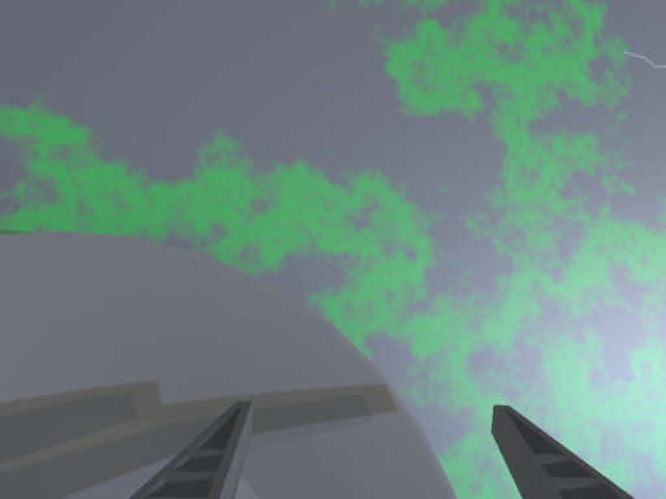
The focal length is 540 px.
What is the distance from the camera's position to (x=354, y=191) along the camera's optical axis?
184 mm

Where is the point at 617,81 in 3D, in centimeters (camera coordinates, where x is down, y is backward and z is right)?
(-6.7, -21.5, 11.3)

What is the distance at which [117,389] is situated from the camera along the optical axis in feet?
0.502

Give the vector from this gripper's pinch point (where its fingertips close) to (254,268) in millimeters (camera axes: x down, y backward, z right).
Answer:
(-36, -37, -35)

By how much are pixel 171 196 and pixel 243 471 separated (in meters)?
0.087

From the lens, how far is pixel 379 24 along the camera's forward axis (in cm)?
19.7

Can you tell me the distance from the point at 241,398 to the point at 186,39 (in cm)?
11.9

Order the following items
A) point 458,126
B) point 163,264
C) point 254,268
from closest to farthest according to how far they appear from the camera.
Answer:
point 163,264 < point 254,268 < point 458,126

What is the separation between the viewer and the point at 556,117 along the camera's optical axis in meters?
0.206

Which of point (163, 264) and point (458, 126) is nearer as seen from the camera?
point (163, 264)

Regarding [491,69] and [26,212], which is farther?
[491,69]

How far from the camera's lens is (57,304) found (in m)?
0.146

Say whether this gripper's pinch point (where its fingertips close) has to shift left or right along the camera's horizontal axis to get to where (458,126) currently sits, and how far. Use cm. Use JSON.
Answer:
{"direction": "right", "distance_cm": 3.6}

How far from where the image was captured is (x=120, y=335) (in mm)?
151

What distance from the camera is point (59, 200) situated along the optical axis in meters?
0.164

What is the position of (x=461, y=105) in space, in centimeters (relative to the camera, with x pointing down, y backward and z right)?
(-5.3, -19.8, 4.7)

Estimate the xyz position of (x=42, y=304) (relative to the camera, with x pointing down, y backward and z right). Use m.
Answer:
(0.015, -0.145, -0.078)

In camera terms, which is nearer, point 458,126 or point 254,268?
point 254,268

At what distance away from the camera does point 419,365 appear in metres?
0.179

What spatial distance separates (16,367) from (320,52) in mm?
138

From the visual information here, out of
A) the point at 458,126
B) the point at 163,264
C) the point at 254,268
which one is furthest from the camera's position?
the point at 458,126

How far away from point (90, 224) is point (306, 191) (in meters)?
0.068

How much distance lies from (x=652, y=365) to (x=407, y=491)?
0.355 feet

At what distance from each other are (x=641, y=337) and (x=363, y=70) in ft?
0.462

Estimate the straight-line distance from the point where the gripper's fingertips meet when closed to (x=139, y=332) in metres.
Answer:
0.069

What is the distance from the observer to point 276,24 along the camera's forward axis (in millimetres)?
189
